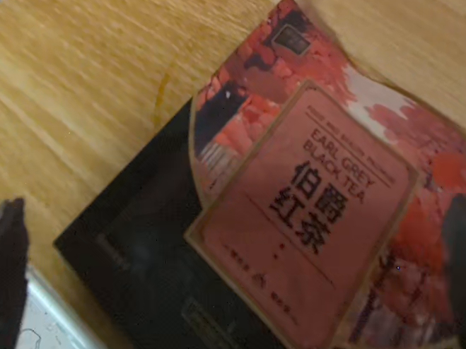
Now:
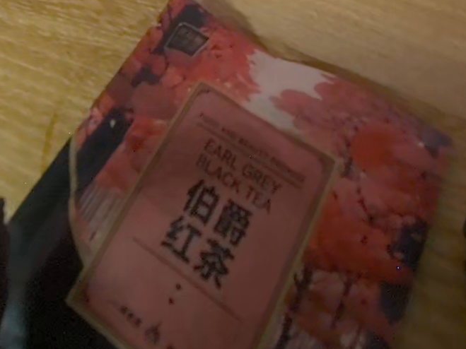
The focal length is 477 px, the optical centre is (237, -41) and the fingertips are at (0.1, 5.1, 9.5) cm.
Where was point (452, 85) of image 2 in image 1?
out of view
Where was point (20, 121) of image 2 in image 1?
[134, 73]
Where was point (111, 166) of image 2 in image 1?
[228, 131]
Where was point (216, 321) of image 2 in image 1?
[312, 280]
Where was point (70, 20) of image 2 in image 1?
out of view
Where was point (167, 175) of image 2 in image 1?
[278, 150]
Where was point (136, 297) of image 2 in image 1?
[245, 246]
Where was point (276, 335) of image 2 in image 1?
[362, 303]
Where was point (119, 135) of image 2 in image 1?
[234, 107]
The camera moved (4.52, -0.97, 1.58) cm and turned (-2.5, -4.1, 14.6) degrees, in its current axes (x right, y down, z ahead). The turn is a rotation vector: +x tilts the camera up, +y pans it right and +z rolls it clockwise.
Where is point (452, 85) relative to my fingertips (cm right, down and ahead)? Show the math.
Match in image 1: out of view, so can't triangulate
Depth ≈ 11.9 cm
Right of the camera = (x - centre x) × depth / focal length = (452 - 237) × 11.9 / 477 = 5.4 cm
Down from the camera = (y - centre y) × depth / focal length = (85 - (-41)) × 11.9 / 477 = 3.1 cm
Offset = (right, down, depth) - fingertips = (5.4, 3.1, 11.9) - (0.1, 5.1, 9.5) = (5.3, -2.0, 2.4) cm
Would the fingertips close on that exact spot? no
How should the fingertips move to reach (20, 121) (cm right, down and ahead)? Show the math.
Match in image 1: (134, 73)
Lens distortion: small
Without the rotation = (134, 73) rotated by (2.5, 4.1, -14.6) degrees = (198, 68)
Parallax in x = 198 - 20 = 178 px
Pixels from centre = 198 - 237 = -39 px
Depth = (focal length × move right - pixels from centre × move ahead) / parallax = (477 × 4.52 - (-39) × 1.58) / 178 = (2156.04 - (-61.62)) / 178 = 2217.66 / 178 = 12.5 cm
Right of the camera ≈ -5.7 cm
Down from the camera ≈ 4.0 cm
Offset = (right, down, depth) - fingertips = (-5.7, 4.0, 12.5) - (0.1, 5.1, 9.5) = (-5.8, -1.1, 3.0) cm
Would the fingertips close on that exact spot? no
